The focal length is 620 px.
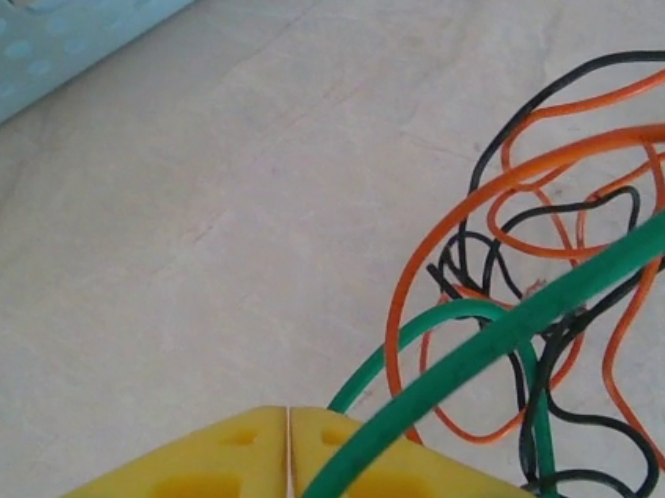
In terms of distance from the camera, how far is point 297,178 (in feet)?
0.729

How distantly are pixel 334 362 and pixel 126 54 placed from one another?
0.457 ft

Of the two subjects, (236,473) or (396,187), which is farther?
(396,187)

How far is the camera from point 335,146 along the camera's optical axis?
0.223m

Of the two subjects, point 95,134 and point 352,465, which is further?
point 95,134

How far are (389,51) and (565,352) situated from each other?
12.2cm

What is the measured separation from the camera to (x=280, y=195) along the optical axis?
222 millimetres

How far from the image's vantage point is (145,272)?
0.719 feet

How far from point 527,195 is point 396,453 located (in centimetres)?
16.2

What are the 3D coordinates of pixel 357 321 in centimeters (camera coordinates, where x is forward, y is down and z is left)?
(21.7, 2.5, -0.8)

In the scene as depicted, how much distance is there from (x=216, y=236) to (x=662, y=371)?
0.513ft

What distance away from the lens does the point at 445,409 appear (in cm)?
21.3

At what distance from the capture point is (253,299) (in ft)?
0.714

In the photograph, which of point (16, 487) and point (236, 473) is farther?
point (16, 487)

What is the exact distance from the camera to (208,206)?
0.727 ft

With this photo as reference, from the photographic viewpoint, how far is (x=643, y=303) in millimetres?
216

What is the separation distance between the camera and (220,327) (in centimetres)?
21.7

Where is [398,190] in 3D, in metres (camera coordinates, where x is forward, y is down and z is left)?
(0.222, -0.021, -0.023)

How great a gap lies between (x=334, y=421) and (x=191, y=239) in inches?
5.77

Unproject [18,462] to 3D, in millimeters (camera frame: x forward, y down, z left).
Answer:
(212, 75, 110)

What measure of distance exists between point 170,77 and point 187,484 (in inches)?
7.35
